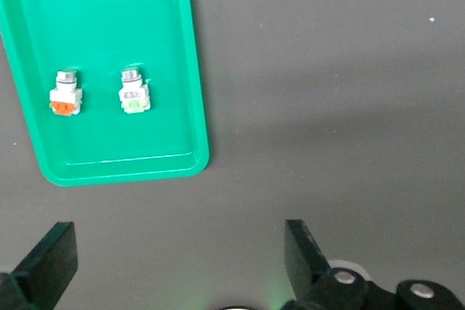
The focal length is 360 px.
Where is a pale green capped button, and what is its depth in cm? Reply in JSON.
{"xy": [134, 95], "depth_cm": 50.9}
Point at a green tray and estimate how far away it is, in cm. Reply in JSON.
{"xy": [101, 12], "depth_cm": 50.3}
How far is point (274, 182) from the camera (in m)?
0.574
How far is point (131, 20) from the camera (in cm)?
50.5
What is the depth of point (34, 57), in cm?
52.5
